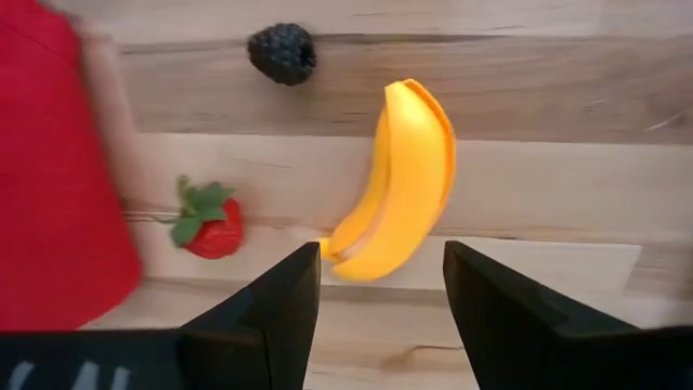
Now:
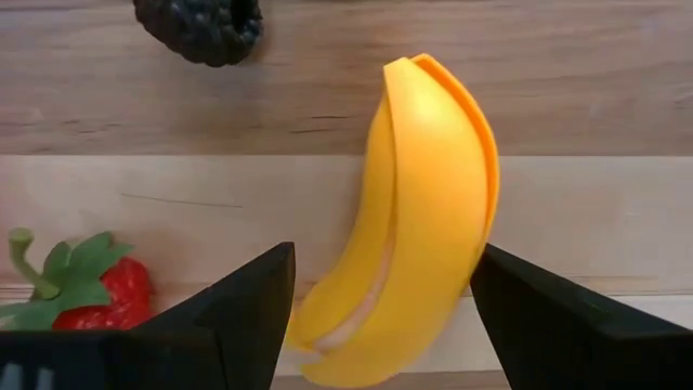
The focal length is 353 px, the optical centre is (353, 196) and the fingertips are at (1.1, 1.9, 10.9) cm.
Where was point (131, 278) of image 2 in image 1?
[234, 209]
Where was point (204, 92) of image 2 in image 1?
[280, 97]
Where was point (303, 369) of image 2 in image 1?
[333, 272]
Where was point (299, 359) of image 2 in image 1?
[330, 265]
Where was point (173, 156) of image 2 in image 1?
[259, 135]
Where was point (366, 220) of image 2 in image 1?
[372, 176]
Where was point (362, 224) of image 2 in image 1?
[371, 181]
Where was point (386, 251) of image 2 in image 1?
[382, 203]
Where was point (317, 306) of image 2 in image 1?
[342, 232]
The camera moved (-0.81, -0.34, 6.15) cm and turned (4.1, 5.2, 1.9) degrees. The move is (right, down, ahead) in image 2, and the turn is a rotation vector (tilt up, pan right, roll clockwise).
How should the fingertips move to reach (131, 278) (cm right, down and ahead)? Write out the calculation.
Match in image 1: (234, 209)
Lens distortion: small
With the camera's turn undone = (234, 209) rotated by (-4.1, -5.2, -1.9) degrees = (197, 240)
Parallax in x = 197 - 131 = 66 px
Pixels from centre = 197 - 353 = -156 px
Depth = (focal length · move right - pixels from centre · move ahead) / parallax = (353 · (-0.81) - (-156) · 6.15) / 66 = (-285.93 - (-959.4)) / 66 = 673.47 / 66 = 10.2 cm
Right of the camera = (x - centre x) · depth / focal length = (131 - 353) · 10.2 / 353 = -6.4 cm
Down from the camera = (y - centre y) · depth / focal length = (278 - 196) · 10.2 / 353 = 2.4 cm
From the fingertips = (right, down, depth) - fingertips = (-6.4, 2.4, 10.2) - (1.1, 1.9, 10.9) = (-7.5, 0.5, -0.7) cm
Between the fingers? no
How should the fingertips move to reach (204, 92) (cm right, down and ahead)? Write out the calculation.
Match in image 1: (280, 97)
Lens distortion: small
With the camera's turn undone = (280, 97) rotated by (-4.1, -5.2, -1.9) degrees = (245, 125)
Parallax in x = 245 - 204 = 41 px
Pixels from centre = 245 - 353 = -108 px
Depth = (focal length · move right - pixels from centre · move ahead) / parallax = (353 · (-0.81) - (-108) · 6.15) / 41 = (-285.93 - (-664.2)) / 41 = 378.27 / 41 = 9.2 cm
Right of the camera = (x - centre x) · depth / focal length = (204 - 353) · 9.2 / 353 = -3.9 cm
Down from the camera = (y - centre y) · depth / focal length = (92 - 196) · 9.2 / 353 = -2.7 cm
From the fingertips = (right, down, depth) - fingertips = (-3.9, -2.7, 9.2) - (1.1, 1.9, 10.9) = (-5.0, -4.6, -1.7) cm
Between the fingers? no
